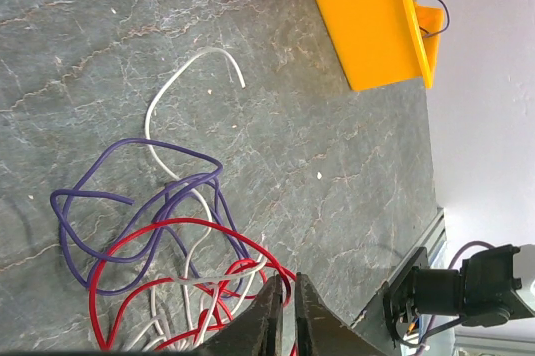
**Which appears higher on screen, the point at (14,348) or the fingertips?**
The fingertips are higher in the photo.

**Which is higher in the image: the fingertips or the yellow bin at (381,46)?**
The yellow bin at (381,46) is higher in the image.

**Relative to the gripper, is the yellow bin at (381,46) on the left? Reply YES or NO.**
NO

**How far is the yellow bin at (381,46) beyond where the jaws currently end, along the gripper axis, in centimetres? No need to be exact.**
About 27 cm along the axis.

